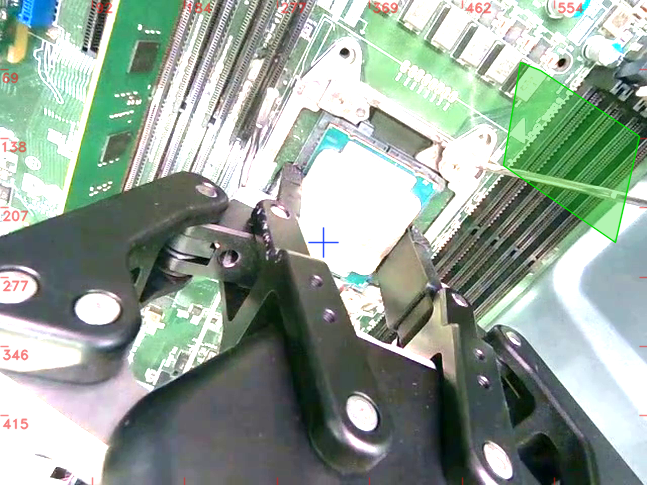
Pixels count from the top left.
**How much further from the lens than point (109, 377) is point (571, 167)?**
8.3 centimeters

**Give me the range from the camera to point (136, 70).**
11.2 centimeters

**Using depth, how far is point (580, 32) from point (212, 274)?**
13.1 centimeters

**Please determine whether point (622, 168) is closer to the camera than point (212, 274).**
No

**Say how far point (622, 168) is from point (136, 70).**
16.5 centimeters

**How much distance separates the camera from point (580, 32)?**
12.2 centimeters

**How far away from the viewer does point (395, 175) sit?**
14.0 centimeters

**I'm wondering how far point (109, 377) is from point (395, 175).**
10.8 centimeters

